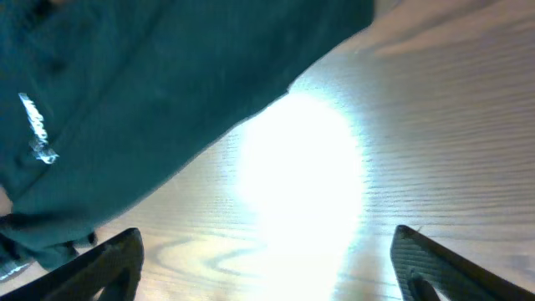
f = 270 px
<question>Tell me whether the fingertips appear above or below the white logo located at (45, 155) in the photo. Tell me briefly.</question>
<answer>In the photo, the fingertips are below the white logo located at (45, 155).</answer>
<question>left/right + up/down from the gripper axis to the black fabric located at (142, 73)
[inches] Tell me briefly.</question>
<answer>Move 4.0 in left and 1.4 in up.</answer>
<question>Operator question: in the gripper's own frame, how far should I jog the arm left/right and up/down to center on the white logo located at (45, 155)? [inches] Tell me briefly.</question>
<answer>It's 9.8 in left and 2.4 in down.</answer>
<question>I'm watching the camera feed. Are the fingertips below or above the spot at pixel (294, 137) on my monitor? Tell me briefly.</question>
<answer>The fingertips appear below the spot at pixel (294, 137) in the picture.</answer>
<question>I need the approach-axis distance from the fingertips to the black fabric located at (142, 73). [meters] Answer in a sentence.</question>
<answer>The axial distance from the jaws to the black fabric located at (142, 73) is 0.157 m.</answer>
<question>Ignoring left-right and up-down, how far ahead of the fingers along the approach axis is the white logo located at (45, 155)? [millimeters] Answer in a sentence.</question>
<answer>Along where the gripper points, the separation between its tips and the white logo located at (45, 155) is 198 mm.</answer>
